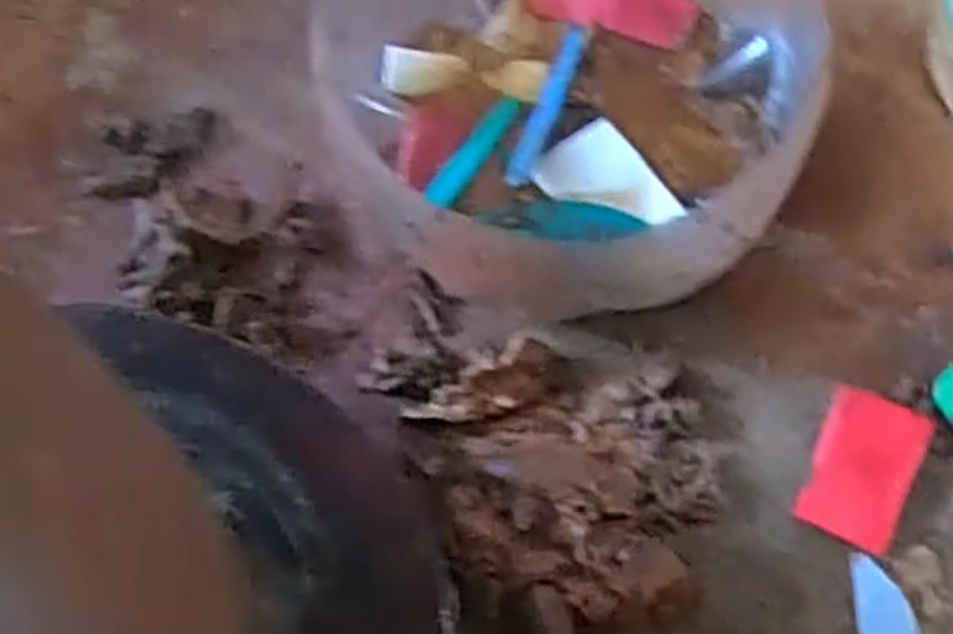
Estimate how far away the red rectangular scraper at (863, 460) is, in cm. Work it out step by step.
Opposite edges: (889, 399), (835, 537)
Actual span ≈ 7.3 cm
Apparent span = √((889 - 835)² + (537 - 399)²) = 148 px
Focal length ≈ 1110 px
Depth = focal length · actual span / apparent span = 1110 · 7.3 / 148 = 54.8 cm
